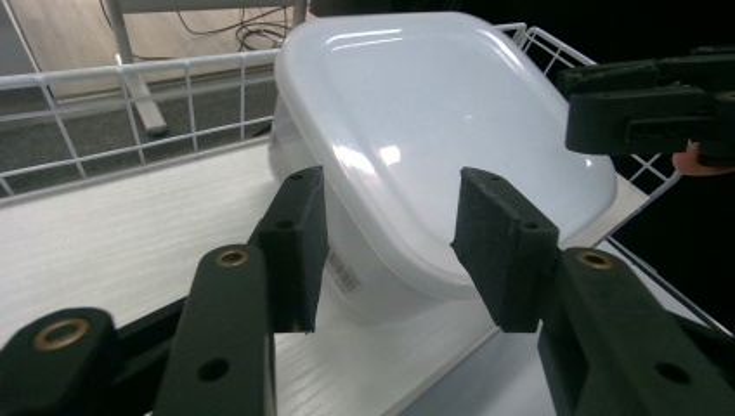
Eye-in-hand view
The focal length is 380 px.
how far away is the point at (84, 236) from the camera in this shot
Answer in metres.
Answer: 0.15 metres
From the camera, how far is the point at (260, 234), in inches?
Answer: 3 inches
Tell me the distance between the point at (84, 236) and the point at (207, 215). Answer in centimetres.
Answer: 5 centimetres
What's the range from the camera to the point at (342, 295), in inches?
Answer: 6 inches
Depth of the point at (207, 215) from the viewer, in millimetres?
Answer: 172 millimetres
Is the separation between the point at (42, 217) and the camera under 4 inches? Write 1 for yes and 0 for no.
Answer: 0
